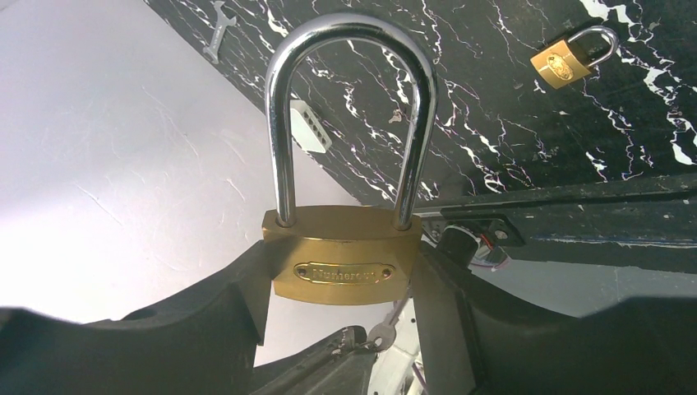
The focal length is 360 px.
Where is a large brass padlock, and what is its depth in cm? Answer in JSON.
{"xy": [344, 267], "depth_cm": 13.3}
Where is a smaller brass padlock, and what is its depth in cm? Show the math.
Location: (562, 65)
Edge pixels: (569, 39), (587, 75)
Apparent size = √((587 - 569)² + (75 - 39)²) = 40 px
True size ≈ 3.2 cm
Distance from the camera = focal length × true size / apparent size = 360 × 3.2 / 40 = 28.8 cm
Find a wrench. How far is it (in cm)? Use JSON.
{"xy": [223, 22], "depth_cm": 53.1}
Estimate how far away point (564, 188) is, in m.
0.409
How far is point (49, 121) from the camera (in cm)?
60.7
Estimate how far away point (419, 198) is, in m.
0.630
